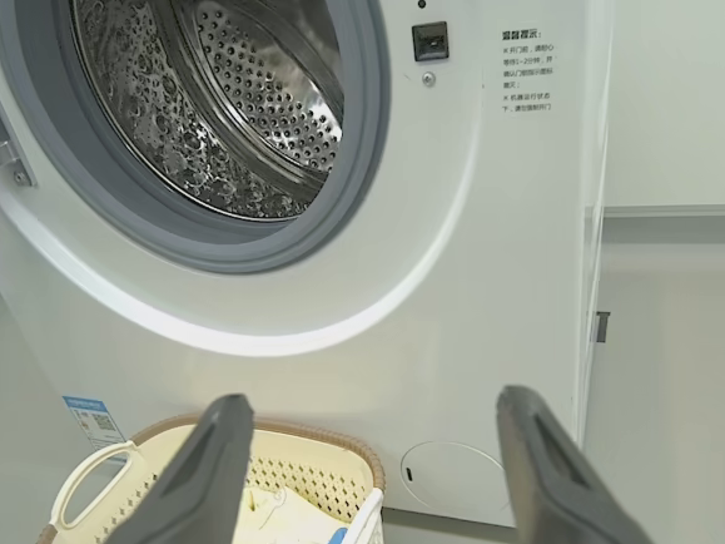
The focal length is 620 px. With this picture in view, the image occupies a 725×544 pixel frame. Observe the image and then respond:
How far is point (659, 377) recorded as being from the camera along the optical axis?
779mm

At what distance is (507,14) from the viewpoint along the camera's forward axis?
0.36 metres

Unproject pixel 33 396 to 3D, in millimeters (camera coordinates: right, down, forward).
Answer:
(-532, 201, 997)

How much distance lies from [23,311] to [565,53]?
0.59 metres

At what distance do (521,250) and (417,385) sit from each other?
0.16 meters

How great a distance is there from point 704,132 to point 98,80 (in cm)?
83.6

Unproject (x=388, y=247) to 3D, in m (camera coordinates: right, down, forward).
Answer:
(0.020, -0.018, 0.486)

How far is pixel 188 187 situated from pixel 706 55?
749mm

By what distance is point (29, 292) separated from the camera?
0.65 metres

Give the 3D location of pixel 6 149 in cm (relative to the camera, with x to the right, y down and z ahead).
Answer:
(-31.4, -10.7, 56.4)

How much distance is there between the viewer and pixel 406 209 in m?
0.47

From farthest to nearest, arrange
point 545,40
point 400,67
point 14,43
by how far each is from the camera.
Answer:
1. point 14,43
2. point 400,67
3. point 545,40

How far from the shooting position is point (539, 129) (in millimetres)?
383

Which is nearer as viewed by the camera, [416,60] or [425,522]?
[416,60]

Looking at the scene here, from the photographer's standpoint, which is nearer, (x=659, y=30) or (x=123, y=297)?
(x=123, y=297)

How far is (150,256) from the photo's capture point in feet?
1.92

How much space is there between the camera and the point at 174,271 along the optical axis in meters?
0.59

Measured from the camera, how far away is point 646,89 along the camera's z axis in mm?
940

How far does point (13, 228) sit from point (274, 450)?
330 millimetres

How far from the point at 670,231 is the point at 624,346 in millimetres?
361

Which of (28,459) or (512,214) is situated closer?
(512,214)

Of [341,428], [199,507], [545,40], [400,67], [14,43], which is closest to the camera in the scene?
[199,507]

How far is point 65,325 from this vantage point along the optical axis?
65.4 centimetres
